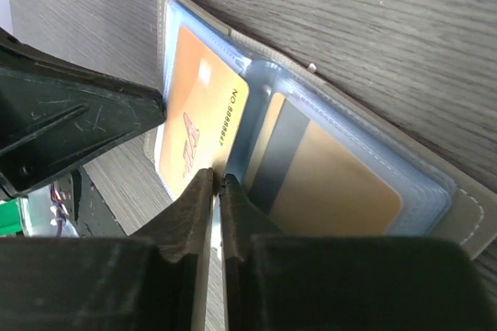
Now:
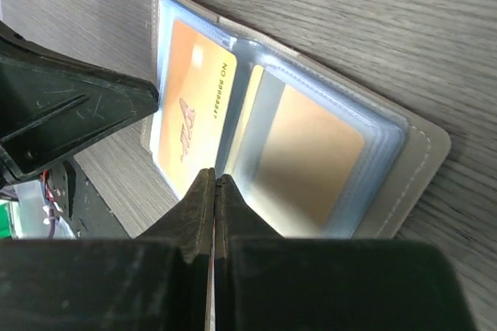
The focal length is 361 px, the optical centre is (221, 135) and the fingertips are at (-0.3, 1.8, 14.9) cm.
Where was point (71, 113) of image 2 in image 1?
[69, 125]
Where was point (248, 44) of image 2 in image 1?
[265, 65]
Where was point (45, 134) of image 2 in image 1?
[41, 148]
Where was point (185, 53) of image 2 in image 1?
[191, 66]
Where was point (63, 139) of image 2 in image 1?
[61, 153]
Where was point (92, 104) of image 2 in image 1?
[92, 115]
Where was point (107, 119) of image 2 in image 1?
[108, 132]
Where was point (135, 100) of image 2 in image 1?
[139, 111]
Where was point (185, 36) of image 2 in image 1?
[191, 47]
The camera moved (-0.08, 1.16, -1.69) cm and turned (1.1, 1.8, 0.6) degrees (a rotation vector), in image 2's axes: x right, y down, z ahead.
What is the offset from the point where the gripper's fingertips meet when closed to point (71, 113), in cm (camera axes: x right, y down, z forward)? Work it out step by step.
Same point in image 1: (69, 125)
Lens distortion: small
Corrected for the turn = (69, 125) rotated by (-1.1, -1.8, -0.6) degrees = (55, 134)
Shift in y = 134 - 113 = 21 px
Pixels from centre = 134 - 135 = -1 px
Depth = (focal length × move down - pixels from centre × move ahead) / shift = (361 × 1.16 - (-1) × (-1.69)) / 21 = (418.76 - 1.69) / 21 = 417.07 / 21 = 19.9 cm
Right of the camera = (x - centre x) × depth / focal length = (71 - 221) × 19.9 / 361 = -8.3 cm
Down from the camera = (y - centre y) × depth / focal length = (113 - 135) × 19.9 / 361 = -1.2 cm
From the fingertips = (right, down, depth) - fingertips = (-8.3, -1.2, 19.9) - (-0.3, 1.8, 14.9) = (-8.0, -3.0, 5.0) cm
If I closed now, would that point be between the fingertips? no
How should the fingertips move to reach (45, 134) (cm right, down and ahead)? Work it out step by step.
Same point in image 1: (41, 148)
Lens distortion: small
Corrected for the turn = (41, 148) rotated by (-1.1, -1.8, -0.6) degrees = (27, 157)
Shift in y = 157 - 134 = 23 px
Pixels from centre = 157 - 135 = 22 px
Depth = (focal length × move down - pixels from centre × move ahead) / shift = (361 × 1.16 - 22 × (-1.69)) / 23 = (418.76 - (-37.18)) / 23 = 455.94 / 23 = 19.8 cm
Right of the camera ≈ -9.8 cm
Down from the camera ≈ -0.1 cm
From the fingertips = (right, down, depth) - fingertips = (-9.8, -0.1, 19.8) - (-0.3, 1.8, 14.9) = (-9.5, -1.9, 4.9) cm
If I closed now, would that point be between the fingertips? no
